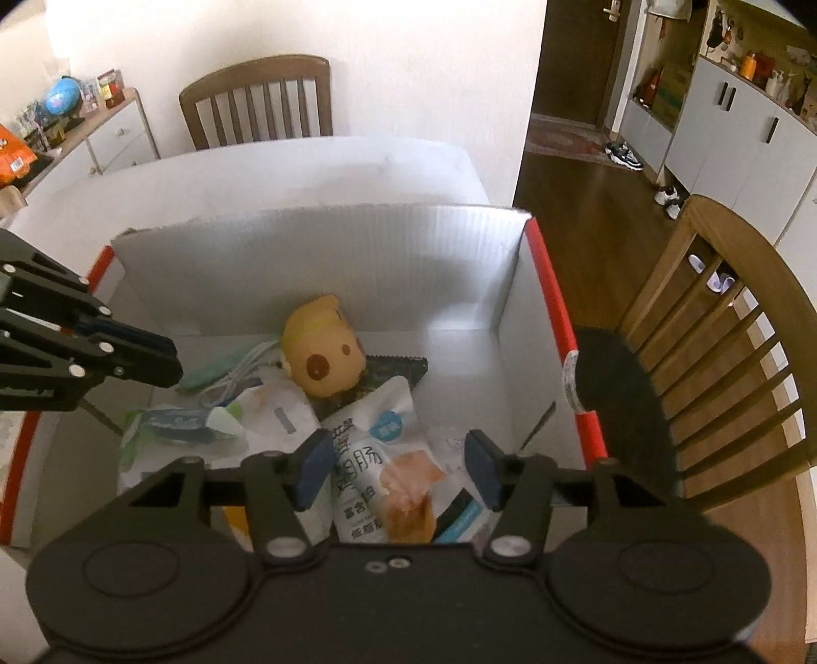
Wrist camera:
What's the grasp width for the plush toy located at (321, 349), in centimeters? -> 4.2 cm
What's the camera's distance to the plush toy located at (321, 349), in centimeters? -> 20.1 cm
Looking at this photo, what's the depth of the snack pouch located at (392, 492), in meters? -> 0.159 m
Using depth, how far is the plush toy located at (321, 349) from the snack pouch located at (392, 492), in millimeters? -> 85 mm
